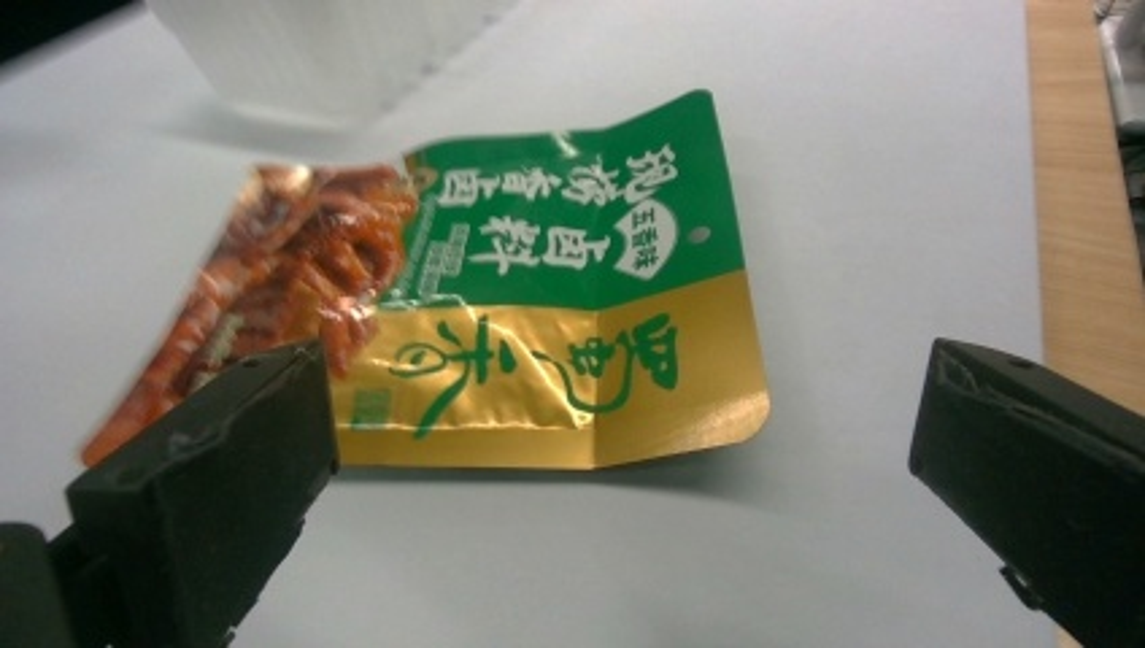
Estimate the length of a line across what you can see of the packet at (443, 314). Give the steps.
Actual size ≈ 22.7 cm
Endpoints: (150, 366), (741, 263)
Size in pixels = sqrt((741 - 150)^2 + (366 - 263)^2) = 600 px
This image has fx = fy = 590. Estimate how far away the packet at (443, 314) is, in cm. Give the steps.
Distance from the camera = focal length * actual size / size in pixels = 590 * 22.7 / 600 = 22.3 cm
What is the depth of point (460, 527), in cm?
17.8
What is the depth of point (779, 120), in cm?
29.2
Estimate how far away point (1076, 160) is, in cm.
25.2
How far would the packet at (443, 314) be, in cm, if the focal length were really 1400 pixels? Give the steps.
Distance from the camera = focal length * actual size / size in pixels = 1400 * 22.7 / 600 = 53.0 cm
